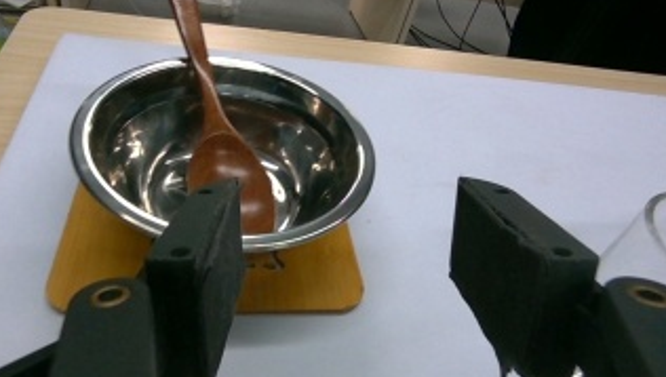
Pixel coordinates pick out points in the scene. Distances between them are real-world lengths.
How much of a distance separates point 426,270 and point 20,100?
28.5cm

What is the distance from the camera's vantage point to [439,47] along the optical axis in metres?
2.137

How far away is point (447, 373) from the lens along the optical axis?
0.678ft

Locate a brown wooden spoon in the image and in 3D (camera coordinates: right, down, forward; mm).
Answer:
(213, 127), at (-61, -31, 232)

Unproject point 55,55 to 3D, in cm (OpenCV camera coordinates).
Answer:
(-19.3, -9.2, 30.5)

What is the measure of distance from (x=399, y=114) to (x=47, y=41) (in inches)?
11.32

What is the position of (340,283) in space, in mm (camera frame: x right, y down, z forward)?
(3, 46, 222)

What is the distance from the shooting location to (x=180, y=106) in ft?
0.810

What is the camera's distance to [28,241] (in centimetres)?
20.2

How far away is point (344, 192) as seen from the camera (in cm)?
20.6

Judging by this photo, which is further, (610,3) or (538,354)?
(610,3)

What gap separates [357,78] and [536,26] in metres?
1.458

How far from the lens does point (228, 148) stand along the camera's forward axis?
8.97 inches

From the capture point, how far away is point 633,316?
62 mm

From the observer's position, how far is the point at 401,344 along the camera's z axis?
211 mm

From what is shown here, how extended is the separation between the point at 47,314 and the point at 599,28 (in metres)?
1.634

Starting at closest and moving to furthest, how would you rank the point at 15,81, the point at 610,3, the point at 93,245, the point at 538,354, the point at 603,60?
the point at 538,354
the point at 93,245
the point at 15,81
the point at 610,3
the point at 603,60

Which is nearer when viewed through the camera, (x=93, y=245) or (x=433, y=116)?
(x=93, y=245)
